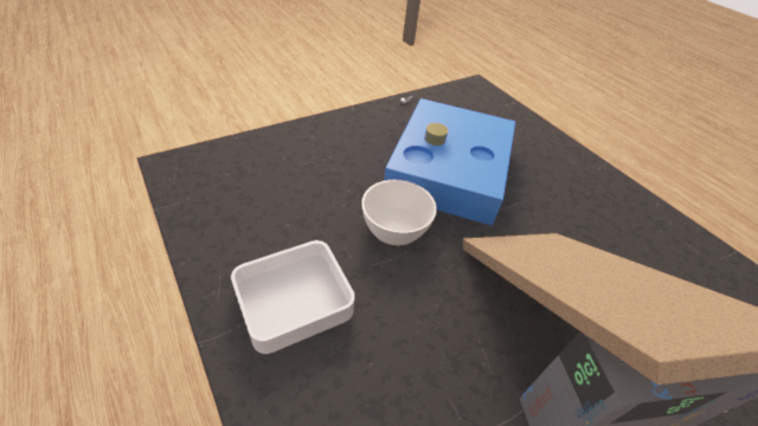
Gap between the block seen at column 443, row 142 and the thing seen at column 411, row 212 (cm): 0.5
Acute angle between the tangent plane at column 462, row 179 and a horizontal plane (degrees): 0
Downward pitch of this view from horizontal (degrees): 46
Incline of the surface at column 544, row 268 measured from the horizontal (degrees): 36
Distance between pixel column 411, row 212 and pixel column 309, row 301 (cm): 16.3
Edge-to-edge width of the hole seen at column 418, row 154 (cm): 3.7
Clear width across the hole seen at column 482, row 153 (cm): 3.0
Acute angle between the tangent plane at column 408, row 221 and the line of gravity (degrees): 90
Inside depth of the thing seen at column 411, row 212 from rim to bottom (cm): 3.2
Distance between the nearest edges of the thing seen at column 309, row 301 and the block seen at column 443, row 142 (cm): 11.8
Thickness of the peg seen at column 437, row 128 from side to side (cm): 2.8
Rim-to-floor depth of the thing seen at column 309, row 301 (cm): 2.1
